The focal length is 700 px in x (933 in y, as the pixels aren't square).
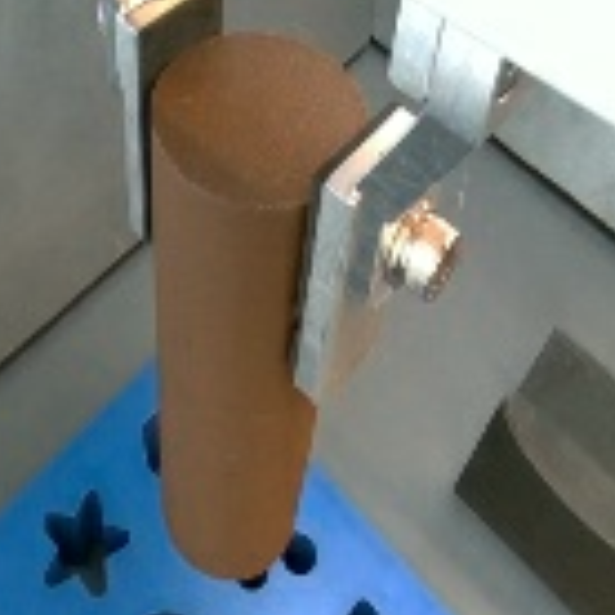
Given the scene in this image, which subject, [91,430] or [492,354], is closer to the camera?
[91,430]

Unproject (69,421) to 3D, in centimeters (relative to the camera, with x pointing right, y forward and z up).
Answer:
(-15.3, 43.1, -5.4)

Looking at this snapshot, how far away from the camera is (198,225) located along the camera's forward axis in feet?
0.410

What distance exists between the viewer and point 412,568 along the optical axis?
426mm

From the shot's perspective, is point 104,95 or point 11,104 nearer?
point 11,104

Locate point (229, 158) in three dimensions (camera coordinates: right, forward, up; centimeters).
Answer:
(-1.4, 12.5, 2.0)

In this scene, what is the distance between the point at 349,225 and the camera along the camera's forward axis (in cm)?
11.7

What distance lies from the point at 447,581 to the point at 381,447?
77mm

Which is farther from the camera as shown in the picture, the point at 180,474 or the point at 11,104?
the point at 11,104

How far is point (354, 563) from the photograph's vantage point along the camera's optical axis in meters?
0.366

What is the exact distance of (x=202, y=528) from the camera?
0.176 m

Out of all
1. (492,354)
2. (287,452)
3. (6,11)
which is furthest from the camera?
(492,354)

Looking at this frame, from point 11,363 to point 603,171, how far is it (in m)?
0.451

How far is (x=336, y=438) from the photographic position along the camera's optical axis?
462 millimetres

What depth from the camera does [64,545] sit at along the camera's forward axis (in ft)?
1.188

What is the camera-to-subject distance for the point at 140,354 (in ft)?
1.524

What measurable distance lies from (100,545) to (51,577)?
44 millimetres

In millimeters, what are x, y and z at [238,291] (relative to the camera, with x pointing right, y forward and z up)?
(-13, 130, 2)

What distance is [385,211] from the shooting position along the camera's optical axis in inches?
4.51

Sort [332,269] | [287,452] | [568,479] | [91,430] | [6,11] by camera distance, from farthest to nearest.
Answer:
[568,479], [6,11], [91,430], [287,452], [332,269]

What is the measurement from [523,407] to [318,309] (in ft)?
1.278

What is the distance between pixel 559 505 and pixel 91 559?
26.3 cm

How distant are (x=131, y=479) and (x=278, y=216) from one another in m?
0.274
